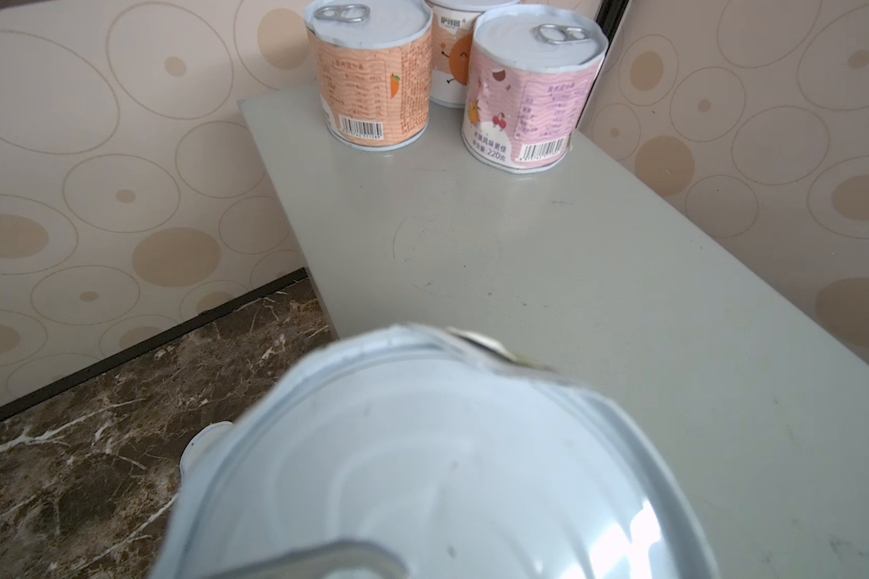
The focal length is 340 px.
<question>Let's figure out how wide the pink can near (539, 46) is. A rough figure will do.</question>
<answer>68 mm.</answer>
